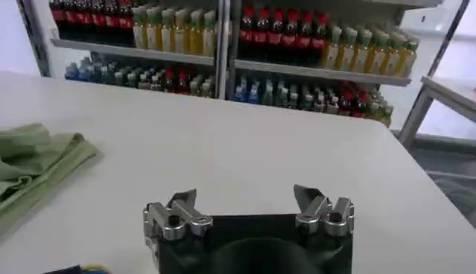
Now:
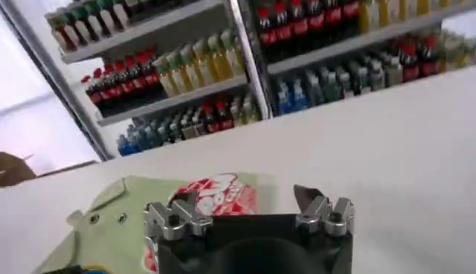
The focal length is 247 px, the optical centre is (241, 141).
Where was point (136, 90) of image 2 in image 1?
[105, 27]
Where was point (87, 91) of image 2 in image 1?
[50, 4]
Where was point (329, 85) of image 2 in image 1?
[280, 98]
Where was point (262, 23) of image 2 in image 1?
[245, 20]
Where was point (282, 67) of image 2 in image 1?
[247, 66]
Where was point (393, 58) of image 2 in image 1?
[334, 97]
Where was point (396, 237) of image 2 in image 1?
[240, 190]
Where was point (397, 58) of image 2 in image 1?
[337, 98]
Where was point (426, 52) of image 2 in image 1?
[358, 103]
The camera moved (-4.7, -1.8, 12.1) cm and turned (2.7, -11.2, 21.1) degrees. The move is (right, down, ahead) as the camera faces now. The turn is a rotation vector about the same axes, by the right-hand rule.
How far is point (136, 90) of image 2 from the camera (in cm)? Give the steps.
Same point in image 1: (105, 27)
Lens distortion: small
With the camera's turn undone = (105, 27) rotated by (-2.7, 11.2, -21.1) degrees = (138, 92)
Disparity in x = 138 - 136 = 2 px, too small to triangulate
Estimated depth ≈ 127.3 cm
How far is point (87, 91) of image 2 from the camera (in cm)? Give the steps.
Same point in image 1: (50, 4)
Lens distortion: small
With the camera's turn undone = (50, 4) rotated by (-2.7, 11.2, -21.1) degrees = (92, 93)
Disparity in x = 92 - 87 = 5 px, too small to triangulate
Estimated depth ≈ 130.8 cm
